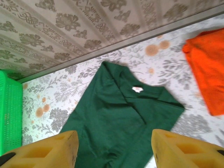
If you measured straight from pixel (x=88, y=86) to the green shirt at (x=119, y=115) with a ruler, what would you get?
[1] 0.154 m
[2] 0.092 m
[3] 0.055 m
1
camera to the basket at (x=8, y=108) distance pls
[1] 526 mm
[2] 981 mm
1
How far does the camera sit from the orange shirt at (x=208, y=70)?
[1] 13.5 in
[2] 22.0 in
1
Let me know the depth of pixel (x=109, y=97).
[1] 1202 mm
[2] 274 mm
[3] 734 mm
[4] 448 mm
4
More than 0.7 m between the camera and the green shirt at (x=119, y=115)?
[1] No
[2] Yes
1
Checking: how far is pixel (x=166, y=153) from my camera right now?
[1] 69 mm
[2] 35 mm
1
